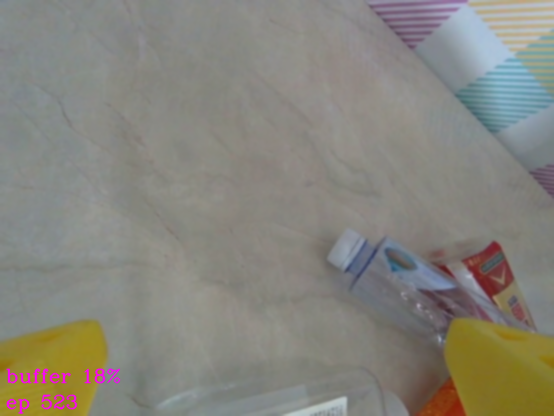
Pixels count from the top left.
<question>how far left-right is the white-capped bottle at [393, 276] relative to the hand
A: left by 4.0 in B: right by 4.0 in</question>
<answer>B</answer>
